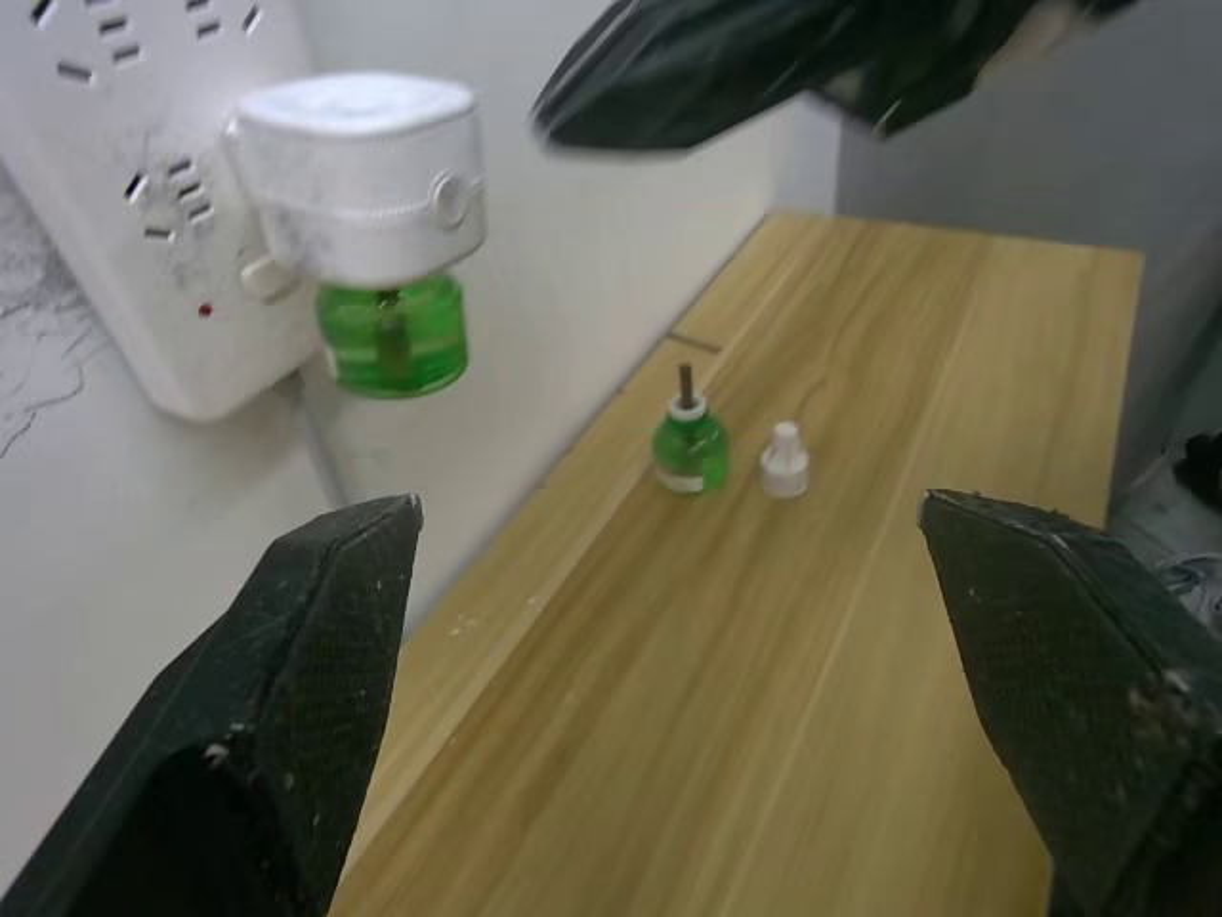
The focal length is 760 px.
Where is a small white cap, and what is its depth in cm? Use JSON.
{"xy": [783, 459], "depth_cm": 41.5}
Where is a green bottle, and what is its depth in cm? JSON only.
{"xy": [388, 337], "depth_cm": 20.8}
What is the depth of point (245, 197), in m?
0.215
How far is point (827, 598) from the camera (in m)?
0.364
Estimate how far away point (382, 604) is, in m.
0.087
